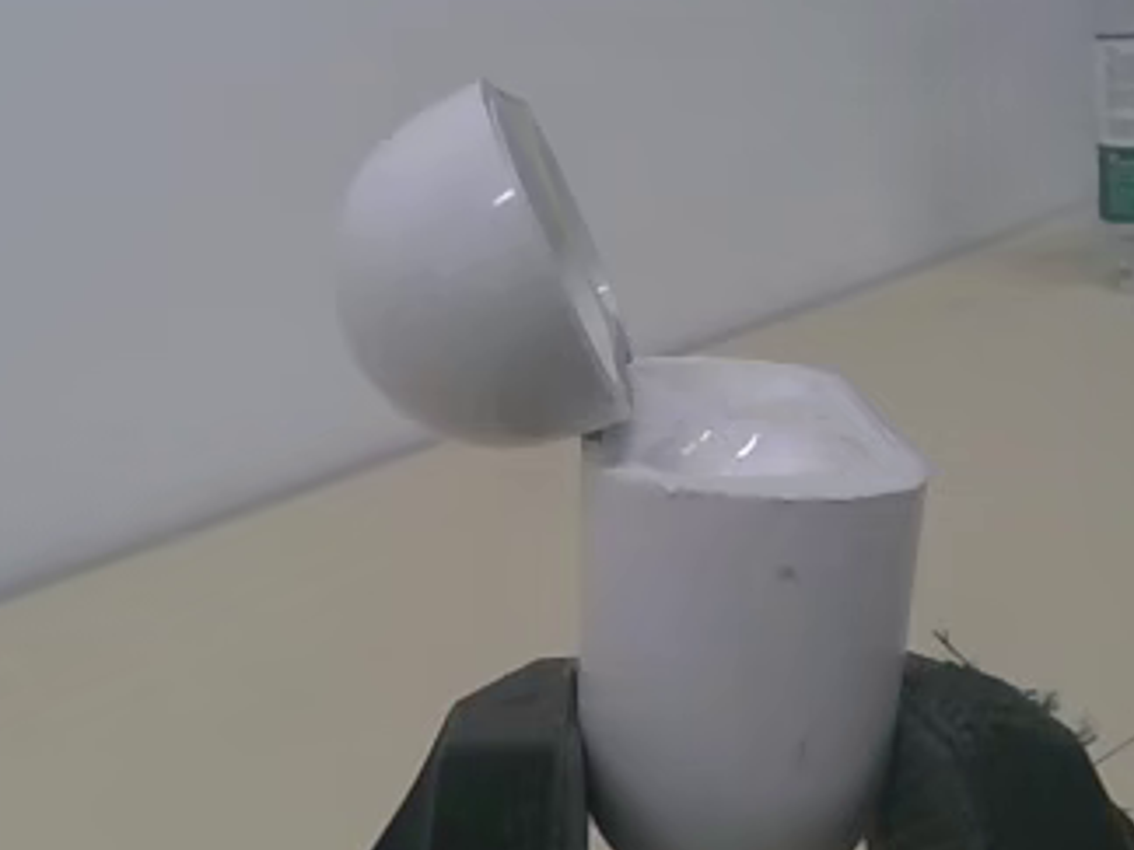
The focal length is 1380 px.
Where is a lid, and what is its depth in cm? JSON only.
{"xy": [470, 299], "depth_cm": 7.5}
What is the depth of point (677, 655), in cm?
8.1
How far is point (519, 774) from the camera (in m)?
0.076
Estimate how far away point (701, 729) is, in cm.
8.1
